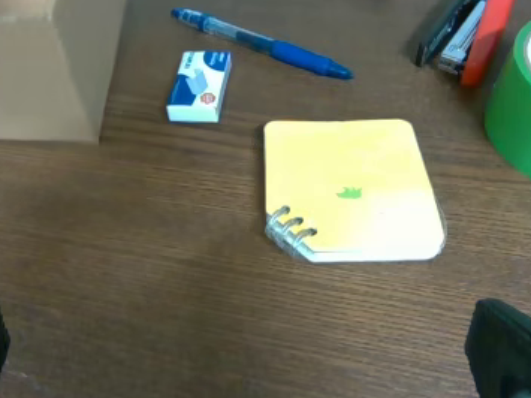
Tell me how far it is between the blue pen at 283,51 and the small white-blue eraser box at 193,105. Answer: 0.075 meters
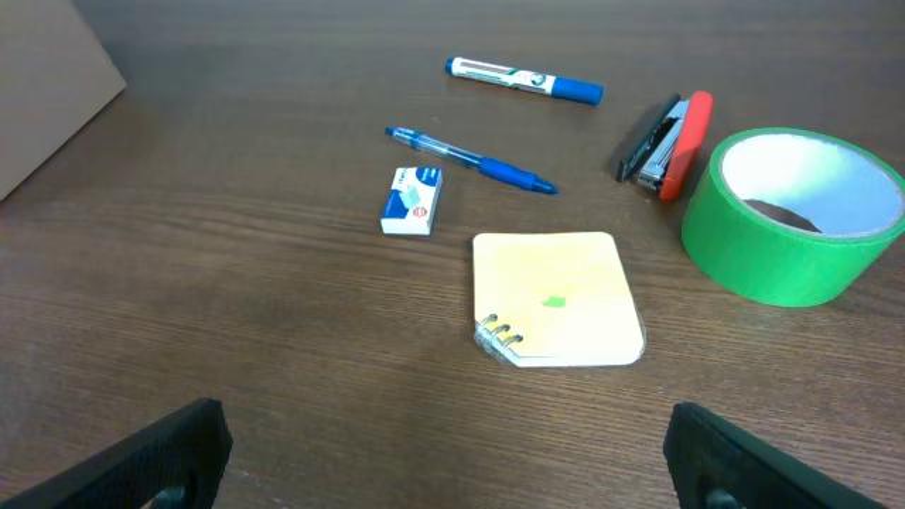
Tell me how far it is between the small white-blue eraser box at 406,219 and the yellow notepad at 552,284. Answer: 0.098 meters
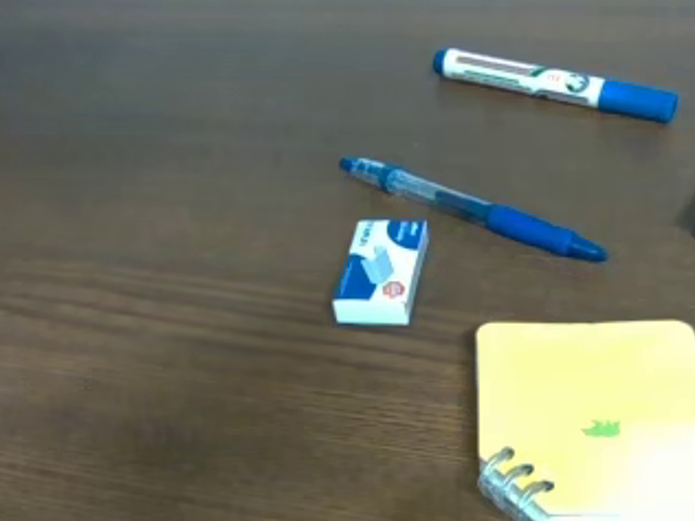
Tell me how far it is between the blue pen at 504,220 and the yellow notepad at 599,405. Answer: 0.109 meters
